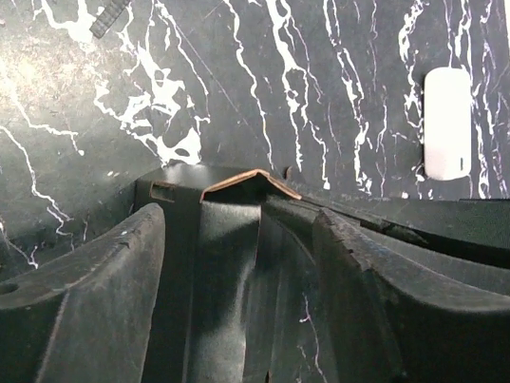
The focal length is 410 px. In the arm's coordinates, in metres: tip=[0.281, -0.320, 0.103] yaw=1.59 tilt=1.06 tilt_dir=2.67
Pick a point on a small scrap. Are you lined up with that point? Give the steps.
Small scrap: pixel (121, 1)
Going straight down, the gripper lands at: (188, 209)
Offset right in the image ≈ -0.009 m
Offset up in the image ≈ 0.102 m
Image right, in the arm's axes = (cos(yaw), sin(yaw)) = (cos(1.59), sin(1.59)) = (-0.019, 1.000)
Image up, in the arm's axes = (-sin(yaw), cos(yaw)) = (-1.000, -0.019)
Move = offset right × image right + offset up × image up = -0.009 × (-0.019, 1.000) + 0.102 × (-1.000, -0.019) = (-0.102, -0.011) m
Target = tip + move = (0.281, -0.320) + (-0.102, -0.011) = (0.179, -0.331) m
Length of the move = √((-0.102)² + (-0.011)²) = 0.103 m
Lined up (within 0.02 m)? 0.103 ≥ 0.02, so no
